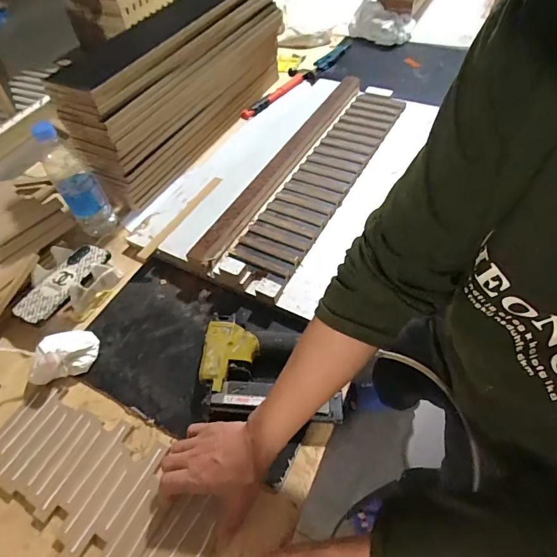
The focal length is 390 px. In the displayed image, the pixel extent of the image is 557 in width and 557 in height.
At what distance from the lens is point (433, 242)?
0.979 ft

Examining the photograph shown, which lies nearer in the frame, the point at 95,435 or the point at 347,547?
the point at 347,547

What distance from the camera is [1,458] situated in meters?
0.505

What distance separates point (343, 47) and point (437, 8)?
349 millimetres

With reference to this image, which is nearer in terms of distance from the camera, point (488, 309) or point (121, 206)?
point (488, 309)

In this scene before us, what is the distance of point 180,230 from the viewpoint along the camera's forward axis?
0.700m

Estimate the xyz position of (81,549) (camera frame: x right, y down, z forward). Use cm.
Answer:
(-22.0, 30.3, 43.8)

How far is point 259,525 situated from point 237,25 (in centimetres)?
91.6

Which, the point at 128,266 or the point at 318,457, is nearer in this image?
the point at 318,457

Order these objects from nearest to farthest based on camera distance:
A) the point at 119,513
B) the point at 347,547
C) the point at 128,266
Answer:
the point at 347,547 → the point at 119,513 → the point at 128,266

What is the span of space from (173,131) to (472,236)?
0.675 meters

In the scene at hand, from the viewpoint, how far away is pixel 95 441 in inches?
19.89

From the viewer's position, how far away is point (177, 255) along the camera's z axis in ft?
2.166

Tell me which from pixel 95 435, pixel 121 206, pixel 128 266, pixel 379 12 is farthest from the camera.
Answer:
pixel 379 12

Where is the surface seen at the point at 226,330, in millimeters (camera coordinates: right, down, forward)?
(-74, 73, 554)

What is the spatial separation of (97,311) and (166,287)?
4.60 inches

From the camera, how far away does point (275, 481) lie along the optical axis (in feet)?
1.535

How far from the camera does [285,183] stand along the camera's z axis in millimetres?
746

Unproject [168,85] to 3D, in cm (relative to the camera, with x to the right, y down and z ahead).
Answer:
(-20.5, -35.7, 72.6)

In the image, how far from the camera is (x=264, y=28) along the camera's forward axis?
36.56 inches

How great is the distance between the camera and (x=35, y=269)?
642 millimetres

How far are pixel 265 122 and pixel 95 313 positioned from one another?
57.5cm

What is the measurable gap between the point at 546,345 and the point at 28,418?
606mm
